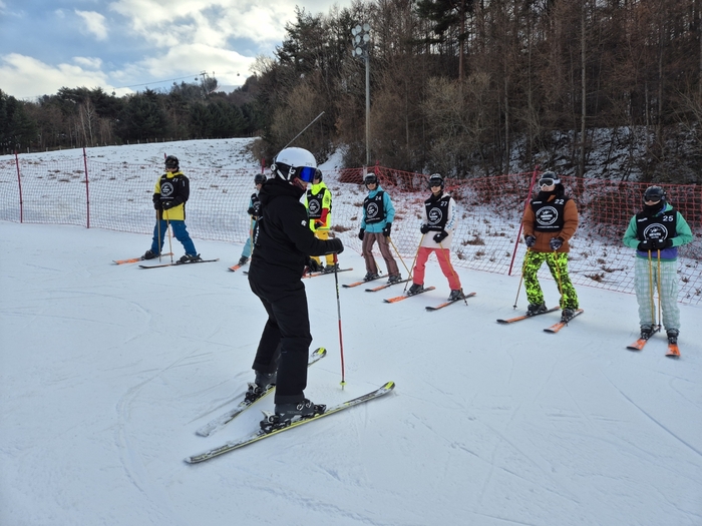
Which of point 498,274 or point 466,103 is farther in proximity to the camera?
point 466,103

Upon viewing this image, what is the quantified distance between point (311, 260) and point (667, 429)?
283 cm

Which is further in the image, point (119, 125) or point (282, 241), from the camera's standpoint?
point (119, 125)

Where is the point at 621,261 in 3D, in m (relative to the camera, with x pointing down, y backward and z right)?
(-0.02, -10.44, 6.49)

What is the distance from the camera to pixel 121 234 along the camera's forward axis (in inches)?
440

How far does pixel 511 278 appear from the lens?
8062 millimetres

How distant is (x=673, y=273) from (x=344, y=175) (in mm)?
17740

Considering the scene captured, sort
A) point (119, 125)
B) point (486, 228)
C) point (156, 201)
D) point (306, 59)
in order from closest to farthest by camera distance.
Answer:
point (156, 201)
point (486, 228)
point (306, 59)
point (119, 125)

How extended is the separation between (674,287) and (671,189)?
9.27 meters

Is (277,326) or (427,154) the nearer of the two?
(277,326)

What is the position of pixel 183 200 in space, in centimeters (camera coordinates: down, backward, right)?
(-113, -789, -305)

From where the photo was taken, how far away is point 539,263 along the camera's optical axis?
555cm

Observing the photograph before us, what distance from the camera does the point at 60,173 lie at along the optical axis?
20.1 m

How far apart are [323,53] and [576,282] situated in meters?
31.3

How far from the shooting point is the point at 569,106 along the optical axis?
17562 mm

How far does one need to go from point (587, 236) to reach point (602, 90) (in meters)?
7.57

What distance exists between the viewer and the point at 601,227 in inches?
501

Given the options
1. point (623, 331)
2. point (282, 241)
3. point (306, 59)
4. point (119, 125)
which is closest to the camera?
point (282, 241)

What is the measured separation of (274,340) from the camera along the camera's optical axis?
131 inches

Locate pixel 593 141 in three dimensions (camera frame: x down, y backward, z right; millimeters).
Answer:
(-4870, -17438, 9720)

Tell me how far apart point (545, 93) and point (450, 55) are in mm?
8558

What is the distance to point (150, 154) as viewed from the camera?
28891 millimetres

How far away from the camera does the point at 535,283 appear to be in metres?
5.68
